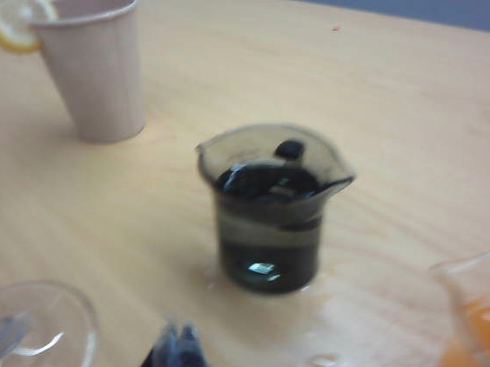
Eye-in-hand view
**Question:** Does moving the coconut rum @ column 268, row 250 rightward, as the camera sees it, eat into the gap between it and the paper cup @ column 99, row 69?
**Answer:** no

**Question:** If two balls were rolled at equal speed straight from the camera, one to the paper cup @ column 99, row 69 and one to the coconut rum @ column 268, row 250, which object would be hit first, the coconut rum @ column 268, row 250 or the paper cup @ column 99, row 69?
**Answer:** the coconut rum

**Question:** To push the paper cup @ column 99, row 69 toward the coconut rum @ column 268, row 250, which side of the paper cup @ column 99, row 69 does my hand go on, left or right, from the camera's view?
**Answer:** left

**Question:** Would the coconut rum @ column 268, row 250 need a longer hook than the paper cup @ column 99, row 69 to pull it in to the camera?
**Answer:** no

